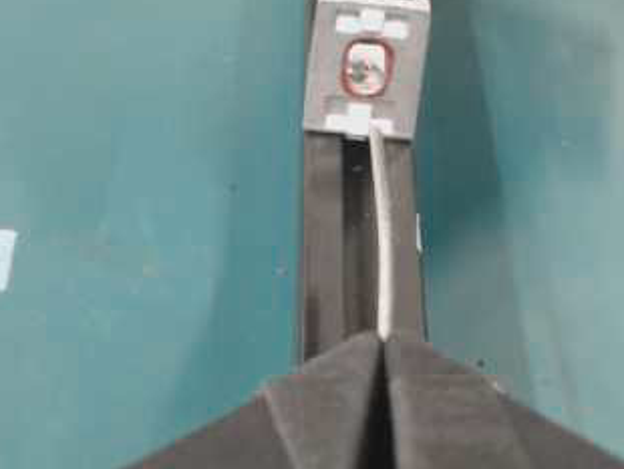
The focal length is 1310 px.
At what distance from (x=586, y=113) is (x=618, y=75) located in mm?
20

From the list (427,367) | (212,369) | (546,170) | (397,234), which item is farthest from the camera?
(546,170)

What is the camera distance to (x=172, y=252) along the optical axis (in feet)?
0.833

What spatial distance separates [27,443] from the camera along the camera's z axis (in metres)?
0.216

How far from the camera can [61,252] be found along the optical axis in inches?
9.87

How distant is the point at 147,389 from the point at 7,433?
0.081 feet

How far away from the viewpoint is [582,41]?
327 millimetres

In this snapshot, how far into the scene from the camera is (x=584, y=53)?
1.060 ft

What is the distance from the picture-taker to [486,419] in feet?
0.363

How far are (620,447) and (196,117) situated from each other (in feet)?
0.383

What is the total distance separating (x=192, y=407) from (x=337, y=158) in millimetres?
49

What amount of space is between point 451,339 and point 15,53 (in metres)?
0.120

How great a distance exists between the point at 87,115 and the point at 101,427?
0.280 ft

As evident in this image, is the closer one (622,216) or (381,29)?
(381,29)

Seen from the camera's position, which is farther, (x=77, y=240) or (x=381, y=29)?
(x=77, y=240)

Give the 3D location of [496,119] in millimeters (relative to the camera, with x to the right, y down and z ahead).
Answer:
(42, -26, 298)

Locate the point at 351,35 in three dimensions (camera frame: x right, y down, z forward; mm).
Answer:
(6, -32, 216)

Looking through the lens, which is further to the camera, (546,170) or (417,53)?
(546,170)

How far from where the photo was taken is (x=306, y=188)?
0.719ft

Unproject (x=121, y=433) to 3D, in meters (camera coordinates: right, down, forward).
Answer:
(-0.032, 0.033, 0.219)

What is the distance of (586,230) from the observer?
0.272 metres

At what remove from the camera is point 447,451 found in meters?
0.101

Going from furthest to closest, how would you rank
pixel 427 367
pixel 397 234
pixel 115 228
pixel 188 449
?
pixel 115 228 > pixel 397 234 > pixel 427 367 > pixel 188 449
